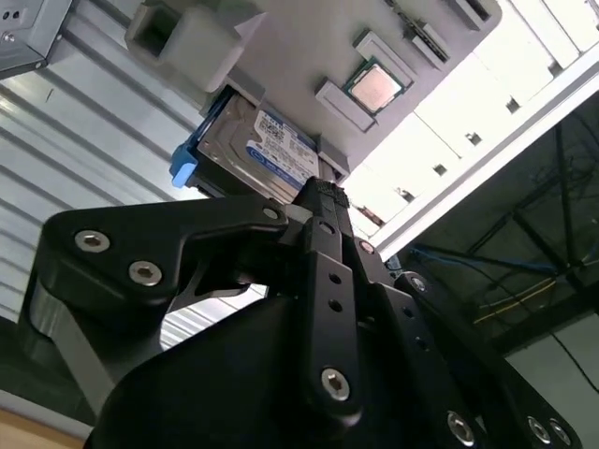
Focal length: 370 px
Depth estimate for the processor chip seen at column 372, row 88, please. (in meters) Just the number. 0.299
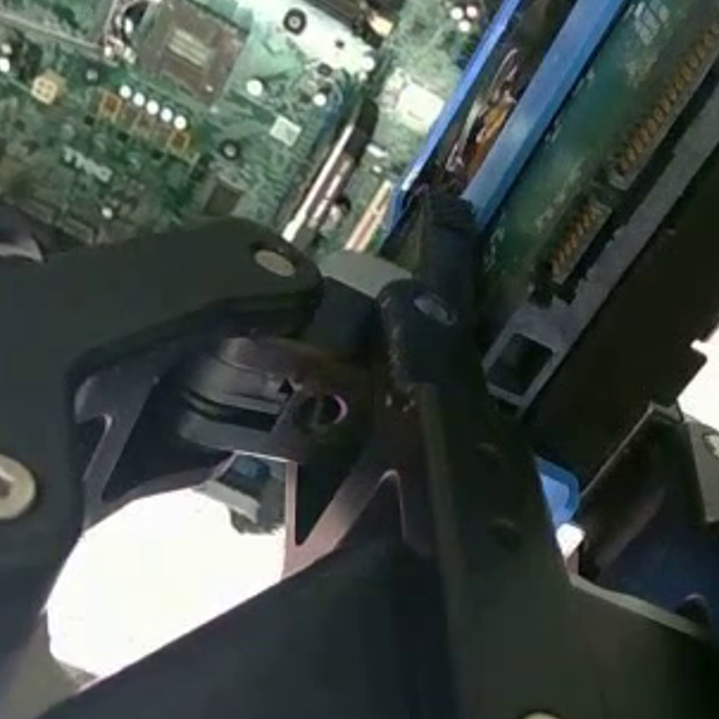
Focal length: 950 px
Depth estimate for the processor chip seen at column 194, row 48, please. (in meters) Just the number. 0.452
